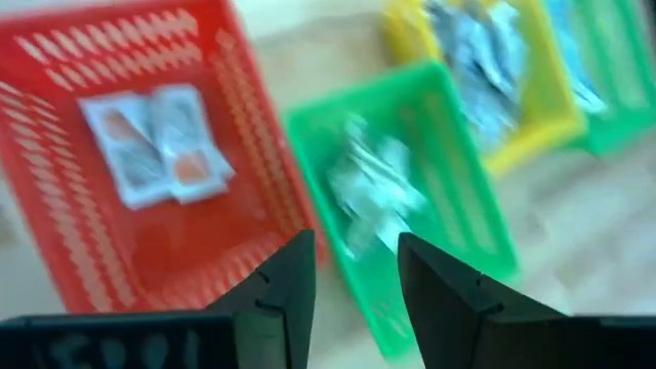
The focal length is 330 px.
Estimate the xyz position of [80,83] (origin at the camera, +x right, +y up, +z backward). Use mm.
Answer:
(-136, 57, -179)

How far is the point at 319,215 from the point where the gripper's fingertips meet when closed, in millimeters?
70

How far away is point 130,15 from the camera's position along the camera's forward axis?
0.155m

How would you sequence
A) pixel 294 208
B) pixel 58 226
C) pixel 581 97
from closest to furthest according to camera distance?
pixel 58 226
pixel 294 208
pixel 581 97

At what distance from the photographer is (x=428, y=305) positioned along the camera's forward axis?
82 mm

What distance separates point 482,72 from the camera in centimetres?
25.7

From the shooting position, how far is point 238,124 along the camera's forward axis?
8.26 inches

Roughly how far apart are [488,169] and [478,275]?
0.192 m

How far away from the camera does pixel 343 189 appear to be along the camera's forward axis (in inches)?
8.78

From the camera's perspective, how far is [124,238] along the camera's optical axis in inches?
7.49

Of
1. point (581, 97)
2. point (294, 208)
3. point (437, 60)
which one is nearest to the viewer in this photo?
point (294, 208)

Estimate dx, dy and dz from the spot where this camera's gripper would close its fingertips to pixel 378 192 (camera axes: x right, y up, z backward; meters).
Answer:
(0.023, 0.016, -0.118)

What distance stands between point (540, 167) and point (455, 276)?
343 mm

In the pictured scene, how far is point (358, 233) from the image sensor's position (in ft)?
0.754

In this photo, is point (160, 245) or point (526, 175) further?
point (526, 175)

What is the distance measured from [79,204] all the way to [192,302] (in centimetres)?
7.9

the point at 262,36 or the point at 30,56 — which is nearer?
the point at 30,56

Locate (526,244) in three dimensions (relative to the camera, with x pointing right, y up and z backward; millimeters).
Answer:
(198, -57, -333)

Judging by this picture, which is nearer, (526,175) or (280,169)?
(280,169)

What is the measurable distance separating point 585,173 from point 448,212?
0.752 feet

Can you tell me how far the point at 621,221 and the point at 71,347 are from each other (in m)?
0.517

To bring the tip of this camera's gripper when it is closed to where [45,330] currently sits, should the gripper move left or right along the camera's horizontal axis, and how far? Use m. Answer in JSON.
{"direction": "left", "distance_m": 0.041}

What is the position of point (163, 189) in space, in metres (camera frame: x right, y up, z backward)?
(-0.101, -0.001, -0.200)

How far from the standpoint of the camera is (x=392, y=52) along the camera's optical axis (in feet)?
0.872

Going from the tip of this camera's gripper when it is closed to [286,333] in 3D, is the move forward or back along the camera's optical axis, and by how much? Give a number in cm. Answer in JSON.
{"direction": "back", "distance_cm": 4.6}

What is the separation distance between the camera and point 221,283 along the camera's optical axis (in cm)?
20.5

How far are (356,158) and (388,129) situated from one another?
0.161 feet
